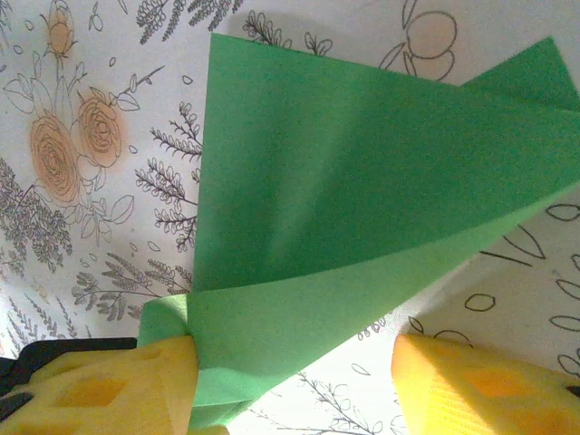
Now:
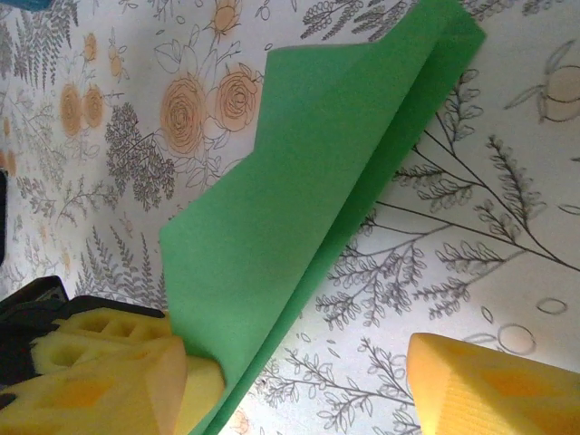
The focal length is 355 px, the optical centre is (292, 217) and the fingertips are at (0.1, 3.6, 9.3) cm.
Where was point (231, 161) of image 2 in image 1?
[115, 201]
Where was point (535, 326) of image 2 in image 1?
[467, 329]
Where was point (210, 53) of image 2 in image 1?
[59, 82]
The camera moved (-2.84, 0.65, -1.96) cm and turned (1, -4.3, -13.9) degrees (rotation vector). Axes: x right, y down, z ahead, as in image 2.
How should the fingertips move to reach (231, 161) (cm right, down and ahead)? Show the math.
Match in image 1: (115, 201)
Lens distortion: small
Without the rotation = (115, 201) rotated by (-1, 4.3, 13.9) degrees = (155, 170)
Shift in x = 155 - 231 = -76 px
Pixels from centre = 155 - 292 = -137 px
Depth = (focal length × move right - pixels from centre × move ahead) / shift = (355 × (-2.84) - (-137) × (-1.96)) / (-76) = (-1008.2 - 268.52) / (-76) = -1276.72 / (-76) = 16.8 cm
Right of the camera = (x - centre x) × depth / focal length = (231 - 292) × 16.8 / 355 = -2.9 cm
Down from the camera = (y - centre y) × depth / focal length = (161 - 217) × 16.8 / 355 = -2.7 cm
Offset = (right, down, depth) - fingertips = (-2.9, -2.7, 16.8) - (0.1, 3.6, 9.3) = (-3.0, -6.3, 7.5) cm
Between the fingers? no
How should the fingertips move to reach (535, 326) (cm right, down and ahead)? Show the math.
Match in image 1: (467, 329)
Lens distortion: small
Without the rotation = (467, 329) rotated by (-1, 4.3, 13.9) degrees = (468, 384)
Shift in x = 468 - 535 = -67 px
Pixels from centre = 468 - 292 = 176 px
Depth = (focal length × move right - pixels from centre × move ahead) / shift = (355 × (-2.84) - 176 × (-1.96)) / (-67) = (-1008.2 - (-344.96)) / (-67) = -663.24 / (-67) = 9.9 cm
Right of the camera = (x - centre x) × depth / focal length = (535 - 292) × 9.9 / 355 = 6.8 cm
Down from the camera = (y - centre y) × depth / focal length = (326 - 217) × 9.9 / 355 = 3.0 cm
Offset = (right, down, depth) - fingertips = (6.8, 3.0, 9.9) - (0.1, 3.6, 9.3) = (6.7, -0.6, 0.6) cm
Between the fingers? no
